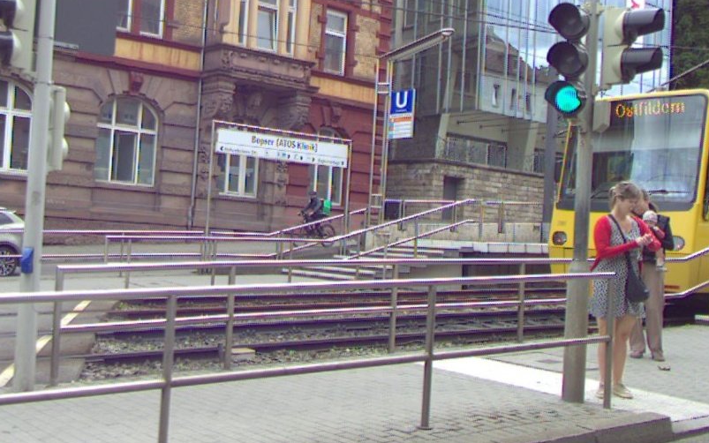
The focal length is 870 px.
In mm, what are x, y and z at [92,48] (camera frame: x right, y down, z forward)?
(-2069, -1313, 6609)

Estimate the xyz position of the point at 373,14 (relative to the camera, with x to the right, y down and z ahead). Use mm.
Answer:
(614, -7322, 32527)

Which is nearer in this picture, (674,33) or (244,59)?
(244,59)

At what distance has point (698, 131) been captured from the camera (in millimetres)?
14424

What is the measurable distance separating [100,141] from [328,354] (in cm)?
1879

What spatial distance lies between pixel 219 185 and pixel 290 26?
555 cm

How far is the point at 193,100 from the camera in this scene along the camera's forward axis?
27.1 meters

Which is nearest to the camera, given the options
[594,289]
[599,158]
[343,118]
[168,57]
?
[594,289]

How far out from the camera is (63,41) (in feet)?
21.0

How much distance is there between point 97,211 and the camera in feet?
81.4

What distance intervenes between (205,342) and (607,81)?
438 cm

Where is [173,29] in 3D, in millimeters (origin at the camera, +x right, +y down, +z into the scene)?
(-5652, -5785, 26616)

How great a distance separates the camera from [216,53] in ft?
87.6

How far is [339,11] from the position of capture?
31723 mm

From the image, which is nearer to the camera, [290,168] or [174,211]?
[174,211]

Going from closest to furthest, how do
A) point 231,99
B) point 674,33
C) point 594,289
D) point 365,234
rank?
point 594,289 < point 365,234 < point 231,99 < point 674,33

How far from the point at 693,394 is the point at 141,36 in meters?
21.4

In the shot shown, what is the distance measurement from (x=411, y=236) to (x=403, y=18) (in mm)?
20779

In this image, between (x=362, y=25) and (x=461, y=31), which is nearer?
(x=362, y=25)

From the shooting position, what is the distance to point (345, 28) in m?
31.7

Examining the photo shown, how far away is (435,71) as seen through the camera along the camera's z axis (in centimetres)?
3748

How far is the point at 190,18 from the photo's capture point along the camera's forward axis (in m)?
27.1

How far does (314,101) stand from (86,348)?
23.0m
